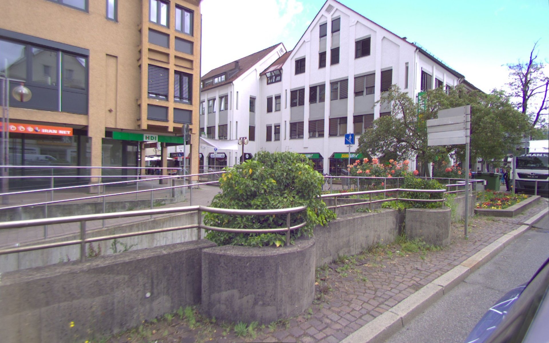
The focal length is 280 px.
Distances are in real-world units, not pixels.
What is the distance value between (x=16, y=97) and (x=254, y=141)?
84.6 feet

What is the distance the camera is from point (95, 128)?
12.9 metres

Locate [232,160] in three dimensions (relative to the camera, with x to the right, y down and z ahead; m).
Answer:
(-4.40, -0.82, 32.11)

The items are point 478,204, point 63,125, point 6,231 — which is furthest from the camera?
point 63,125

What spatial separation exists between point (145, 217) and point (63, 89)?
7266 millimetres

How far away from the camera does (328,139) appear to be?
89.0ft

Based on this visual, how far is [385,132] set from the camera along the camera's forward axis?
17.3m

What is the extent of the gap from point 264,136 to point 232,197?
31.4 m

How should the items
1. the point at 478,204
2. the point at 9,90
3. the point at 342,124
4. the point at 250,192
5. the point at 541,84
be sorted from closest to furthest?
1. the point at 250,192
2. the point at 478,204
3. the point at 9,90
4. the point at 342,124
5. the point at 541,84

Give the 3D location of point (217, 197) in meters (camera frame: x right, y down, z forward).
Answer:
(-0.61, 0.33, 3.25)

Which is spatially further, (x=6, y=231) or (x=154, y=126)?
(x=154, y=126)

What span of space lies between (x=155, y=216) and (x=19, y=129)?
274 inches

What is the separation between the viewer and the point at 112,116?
13.3 metres

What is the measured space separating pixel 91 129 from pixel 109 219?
537 cm

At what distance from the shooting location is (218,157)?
123ft

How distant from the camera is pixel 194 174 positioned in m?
9.65

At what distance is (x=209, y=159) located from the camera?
39087mm

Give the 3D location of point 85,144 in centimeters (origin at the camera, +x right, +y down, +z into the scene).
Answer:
(-968, -121, 1478)

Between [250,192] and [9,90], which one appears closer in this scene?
[250,192]

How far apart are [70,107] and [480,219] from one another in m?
15.8

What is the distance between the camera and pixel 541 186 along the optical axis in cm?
1686

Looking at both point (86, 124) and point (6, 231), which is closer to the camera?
point (6, 231)

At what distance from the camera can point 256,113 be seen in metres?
34.4
